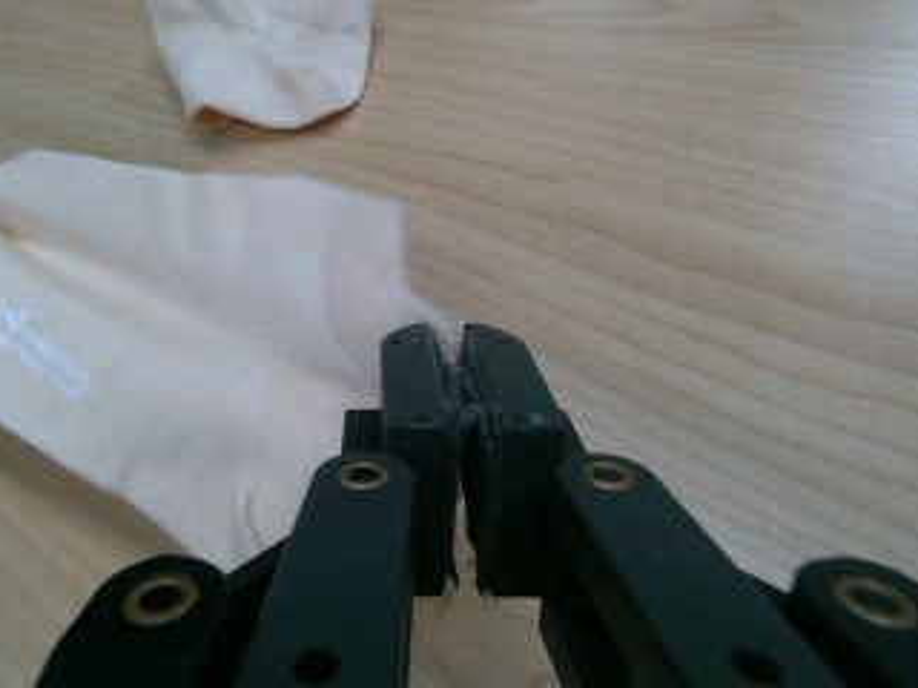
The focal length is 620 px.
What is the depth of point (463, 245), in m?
0.19
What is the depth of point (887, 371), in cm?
14.2
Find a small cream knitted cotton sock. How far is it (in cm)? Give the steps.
Location: (150, 311)
Edge pixels: (51, 454), (229, 179)
Span in the image = √((229 − 51)² + (454 − 179)²) = 328 px
Real span ≈ 8.0 cm
Depth = focal length × real span ÷ span in the image = 620 × 8.0 ÷ 328 = 15.1 cm
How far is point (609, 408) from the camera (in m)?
0.15
